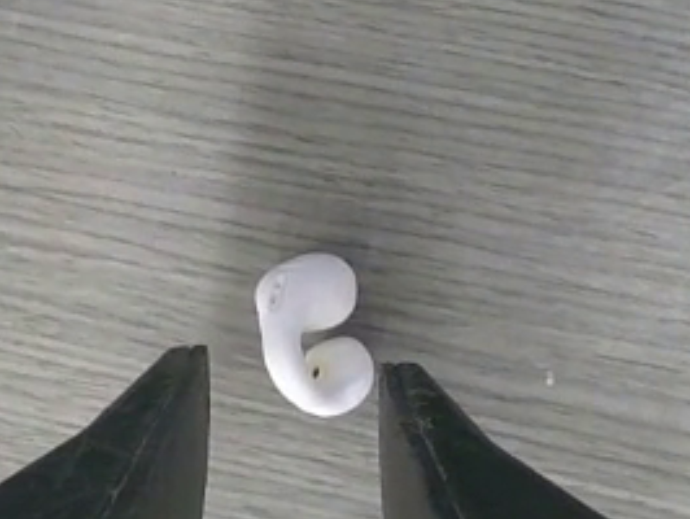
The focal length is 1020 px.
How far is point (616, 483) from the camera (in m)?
0.18
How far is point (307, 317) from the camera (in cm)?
16.6
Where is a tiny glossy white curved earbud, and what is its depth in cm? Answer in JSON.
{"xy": [307, 297], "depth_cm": 16.5}
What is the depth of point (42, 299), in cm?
18.9
